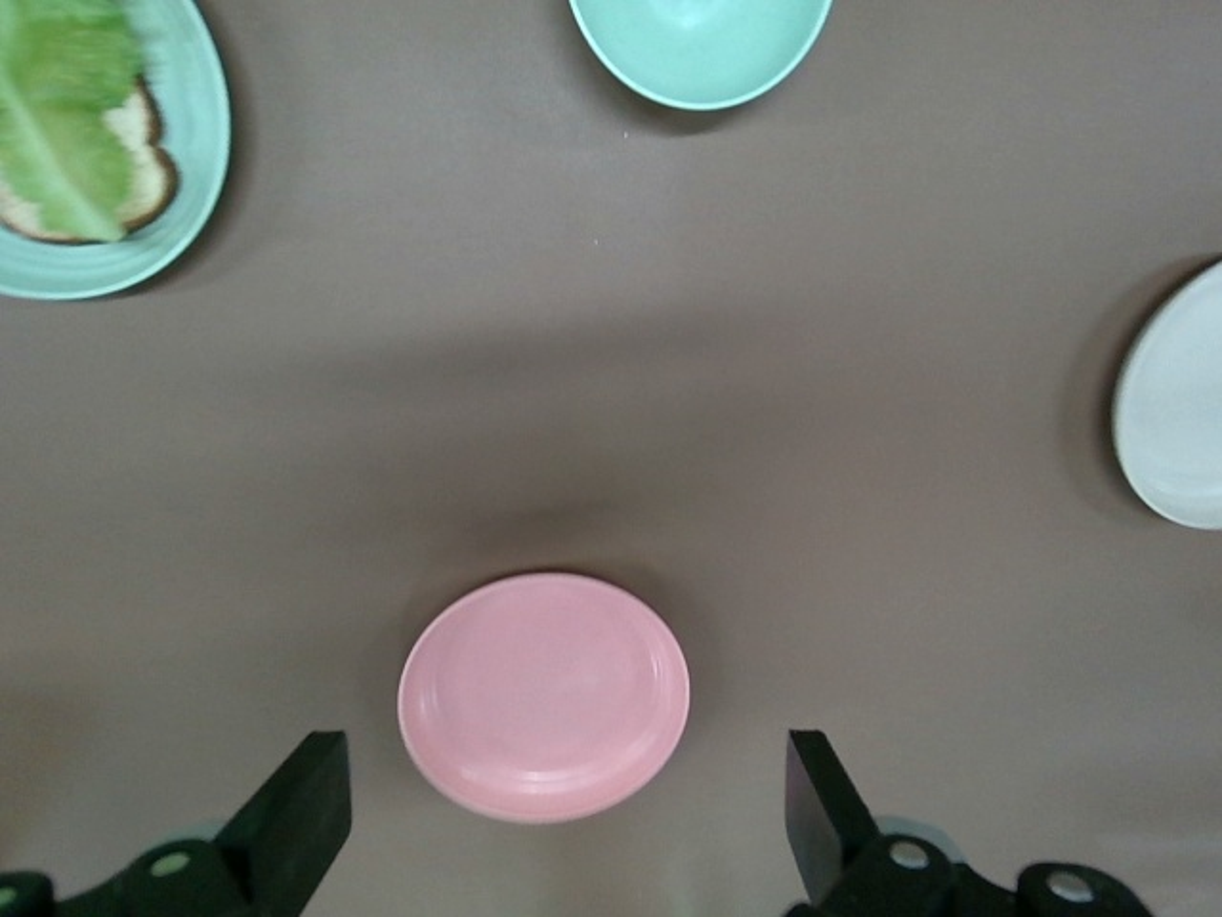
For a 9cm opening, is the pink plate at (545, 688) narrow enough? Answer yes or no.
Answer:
No.
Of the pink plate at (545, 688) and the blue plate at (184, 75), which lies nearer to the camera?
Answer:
blue plate
